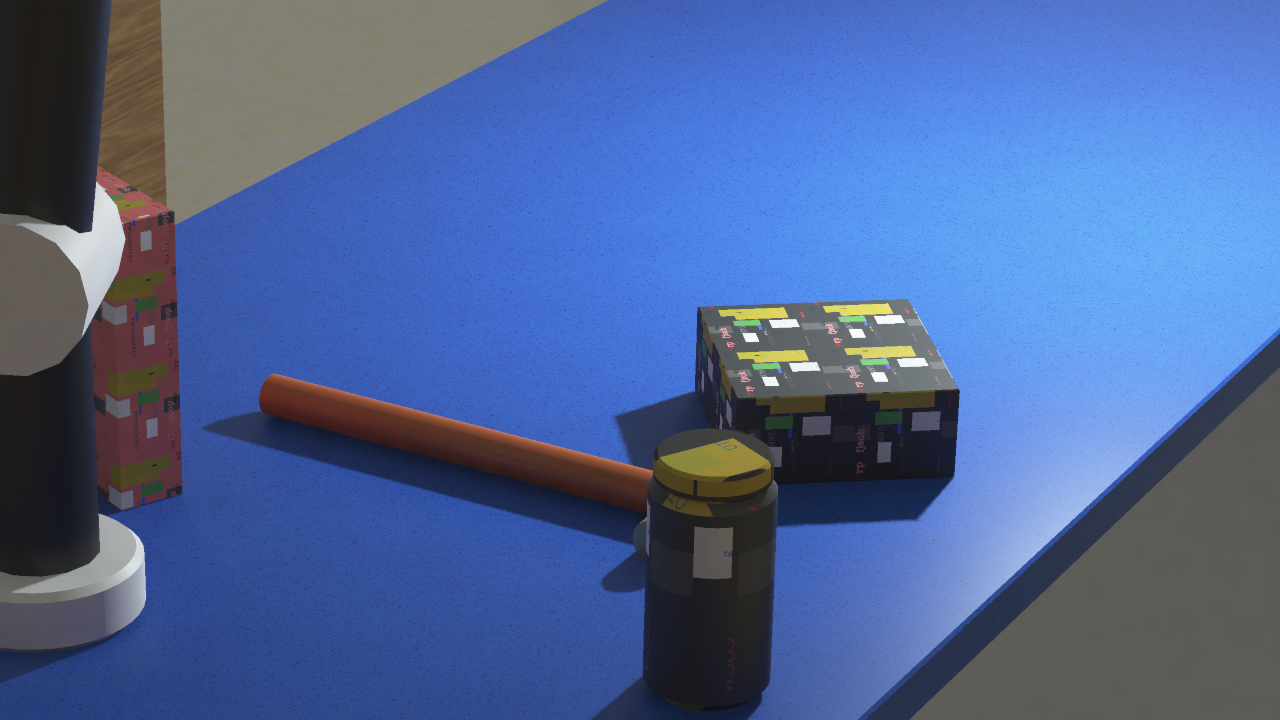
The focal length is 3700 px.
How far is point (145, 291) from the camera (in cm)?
205.3
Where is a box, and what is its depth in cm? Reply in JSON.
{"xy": [830, 388], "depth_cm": 213.6}
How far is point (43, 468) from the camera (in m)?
1.919
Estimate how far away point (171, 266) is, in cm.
205.8
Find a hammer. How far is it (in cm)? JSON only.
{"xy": [461, 444], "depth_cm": 214.3}
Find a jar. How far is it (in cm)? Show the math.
Position in the image: (710, 569)
Endpoints: (645, 568), (774, 571)
Span in the image = √((774 − 645)² + (571 − 568)²) = 129 px
Actual span ≈ 6.5 cm
Distance = focal length × actual span / span in the image = 3700 × 6.5 / 129 = 186.4 cm
